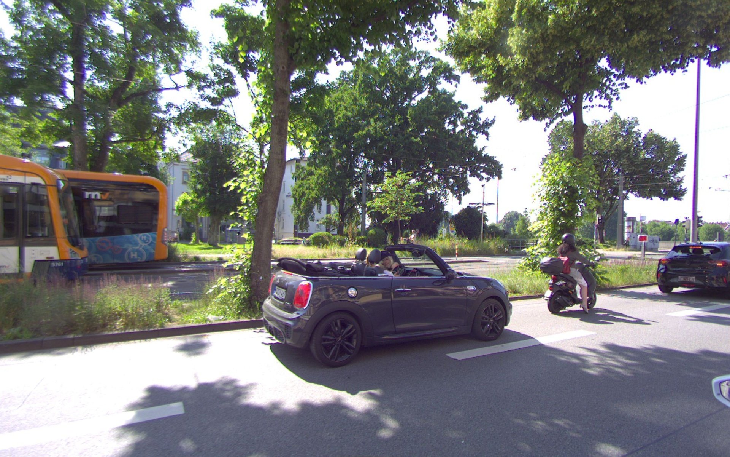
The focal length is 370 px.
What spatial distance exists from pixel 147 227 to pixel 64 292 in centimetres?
862

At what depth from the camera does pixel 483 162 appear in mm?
43297

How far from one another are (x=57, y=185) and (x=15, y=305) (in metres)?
5.23

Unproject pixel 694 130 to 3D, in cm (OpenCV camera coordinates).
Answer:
(1389, -409, 1591)

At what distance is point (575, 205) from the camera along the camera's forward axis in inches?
457

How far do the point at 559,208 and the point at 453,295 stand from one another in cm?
868

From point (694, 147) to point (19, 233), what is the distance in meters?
23.6

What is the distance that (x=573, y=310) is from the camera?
24.9ft

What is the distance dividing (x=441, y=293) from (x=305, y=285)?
1.90 m

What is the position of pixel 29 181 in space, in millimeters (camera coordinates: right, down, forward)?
(-8232, -1158, 9120)

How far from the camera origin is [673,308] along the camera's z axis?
7.83 m

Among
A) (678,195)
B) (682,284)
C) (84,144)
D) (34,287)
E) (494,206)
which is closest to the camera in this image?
(34,287)

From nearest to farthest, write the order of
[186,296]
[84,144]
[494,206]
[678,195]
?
[186,296] < [84,144] < [678,195] < [494,206]

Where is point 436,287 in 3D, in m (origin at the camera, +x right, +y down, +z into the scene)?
(0.92, 0.73, 5.02)

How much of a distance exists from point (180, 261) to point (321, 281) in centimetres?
1399

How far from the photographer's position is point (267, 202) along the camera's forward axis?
7045 mm

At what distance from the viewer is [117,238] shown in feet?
42.8

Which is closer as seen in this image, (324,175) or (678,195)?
(324,175)

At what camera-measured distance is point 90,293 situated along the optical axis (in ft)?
18.0

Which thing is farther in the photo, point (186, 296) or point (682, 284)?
point (682, 284)

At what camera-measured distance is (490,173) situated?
4121cm

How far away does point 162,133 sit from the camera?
21387 mm

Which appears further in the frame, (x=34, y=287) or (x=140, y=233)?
(x=140, y=233)
